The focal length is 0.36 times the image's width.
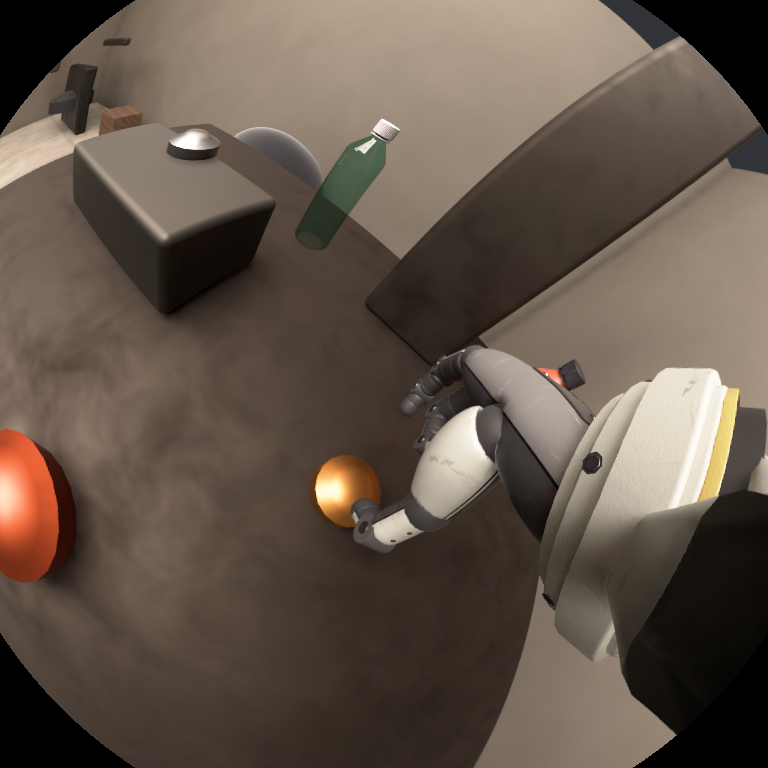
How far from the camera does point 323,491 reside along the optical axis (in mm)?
179

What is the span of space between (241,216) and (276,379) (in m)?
0.14

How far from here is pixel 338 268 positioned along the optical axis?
1.066 ft

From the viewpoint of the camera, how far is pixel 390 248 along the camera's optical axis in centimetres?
105.8

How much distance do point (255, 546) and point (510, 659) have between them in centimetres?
35.8

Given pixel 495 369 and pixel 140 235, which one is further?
pixel 140 235

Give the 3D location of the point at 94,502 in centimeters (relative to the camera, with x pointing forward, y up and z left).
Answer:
(9.1, -7.4, 18.0)

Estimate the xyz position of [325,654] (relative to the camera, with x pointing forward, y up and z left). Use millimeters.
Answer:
(128, -197, 43)

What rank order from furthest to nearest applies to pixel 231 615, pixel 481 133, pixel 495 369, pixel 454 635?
1. pixel 481 133
2. pixel 454 635
3. pixel 231 615
4. pixel 495 369

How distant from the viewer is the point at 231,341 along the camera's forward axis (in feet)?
0.66

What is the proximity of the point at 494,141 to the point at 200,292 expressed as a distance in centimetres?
101.9

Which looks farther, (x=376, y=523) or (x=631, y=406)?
(x=376, y=523)

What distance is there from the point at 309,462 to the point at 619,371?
25.84 inches

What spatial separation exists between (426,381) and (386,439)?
11.1 cm

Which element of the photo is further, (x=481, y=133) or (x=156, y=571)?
(x=481, y=133)

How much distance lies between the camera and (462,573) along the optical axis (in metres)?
0.23

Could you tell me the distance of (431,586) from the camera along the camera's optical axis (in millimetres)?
206

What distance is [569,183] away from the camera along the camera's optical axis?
5.87 inches

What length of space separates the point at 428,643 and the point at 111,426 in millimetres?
311

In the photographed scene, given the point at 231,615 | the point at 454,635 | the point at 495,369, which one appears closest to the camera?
the point at 495,369

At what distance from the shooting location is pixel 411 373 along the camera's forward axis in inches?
12.48

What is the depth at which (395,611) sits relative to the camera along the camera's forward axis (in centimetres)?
17.6

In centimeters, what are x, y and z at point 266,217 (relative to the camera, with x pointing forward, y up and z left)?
(19.7, 14.7, 10.3)
